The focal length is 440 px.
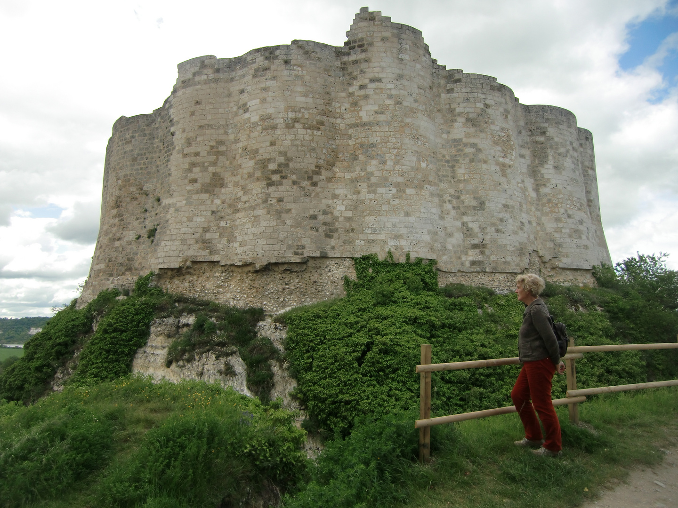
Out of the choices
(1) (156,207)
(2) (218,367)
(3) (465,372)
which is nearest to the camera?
(3) (465,372)

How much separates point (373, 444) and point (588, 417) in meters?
3.19

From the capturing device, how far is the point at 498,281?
13805 millimetres

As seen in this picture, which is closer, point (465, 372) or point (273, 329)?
point (465, 372)

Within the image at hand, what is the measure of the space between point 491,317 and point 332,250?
15.7ft

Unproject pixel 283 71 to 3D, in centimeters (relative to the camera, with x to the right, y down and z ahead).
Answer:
(-175, -574, 1370)

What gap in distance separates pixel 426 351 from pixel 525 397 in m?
1.23

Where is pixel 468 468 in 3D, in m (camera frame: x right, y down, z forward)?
(1.46, 2.42, 4.91)

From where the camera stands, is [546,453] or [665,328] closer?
[546,453]

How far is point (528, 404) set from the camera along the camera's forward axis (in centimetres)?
505

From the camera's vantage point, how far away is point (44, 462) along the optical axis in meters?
5.52

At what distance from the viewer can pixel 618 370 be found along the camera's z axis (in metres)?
10.1

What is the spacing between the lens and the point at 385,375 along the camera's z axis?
8.92 meters

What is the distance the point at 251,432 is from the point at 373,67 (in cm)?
1145

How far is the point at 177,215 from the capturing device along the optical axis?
1413cm

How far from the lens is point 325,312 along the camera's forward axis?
35.9 ft

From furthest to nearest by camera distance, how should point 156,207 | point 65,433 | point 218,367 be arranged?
point 156,207
point 218,367
point 65,433

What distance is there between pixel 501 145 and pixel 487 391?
926 centimetres

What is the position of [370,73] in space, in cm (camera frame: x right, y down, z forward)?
(99, -572, 1381)

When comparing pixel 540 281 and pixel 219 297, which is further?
pixel 219 297

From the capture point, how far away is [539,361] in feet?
15.7

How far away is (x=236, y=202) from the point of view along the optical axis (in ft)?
44.7

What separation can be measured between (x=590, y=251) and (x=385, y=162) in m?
9.04
